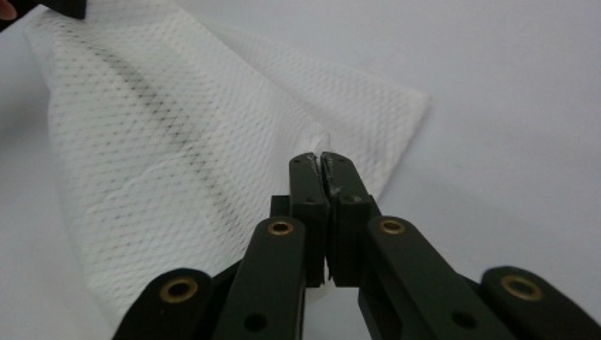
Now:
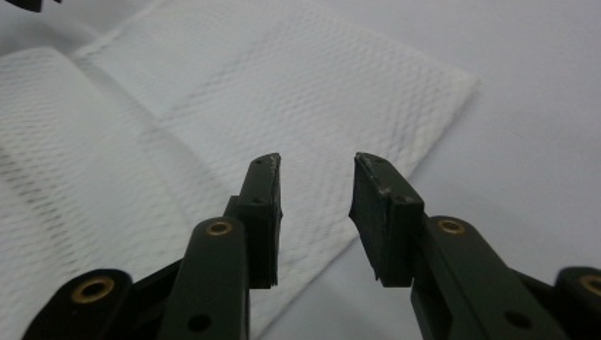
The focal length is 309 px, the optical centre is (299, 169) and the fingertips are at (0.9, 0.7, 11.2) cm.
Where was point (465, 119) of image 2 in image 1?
[425, 130]
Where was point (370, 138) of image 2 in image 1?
[350, 155]
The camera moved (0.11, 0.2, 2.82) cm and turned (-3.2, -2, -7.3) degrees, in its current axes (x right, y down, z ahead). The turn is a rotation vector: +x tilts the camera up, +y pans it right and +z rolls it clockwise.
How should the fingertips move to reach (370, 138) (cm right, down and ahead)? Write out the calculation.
Match in image 1: (350, 155)
Lens distortion: small
Without the rotation = (350, 155) rotated by (3.2, 2, 7.3) degrees = (364, 145)
Parallax in y = 145 - 138 = 7 px, too small to triangulate
Depth by eye ≈ 17.5 cm
Right of the camera = (x - centre x) · depth / focal length = (370 - 299) · 17.5 / 309 = 4.0 cm
Down from the camera = (y - centre y) · depth / focal length = (138 - 169) · 17.5 / 309 = -1.8 cm
Offset = (right, down, depth) - fingertips = (4.0, -1.8, 17.5) - (0.9, 0.7, 11.2) = (3.1, -2.5, 6.3) cm
Between the fingers? no
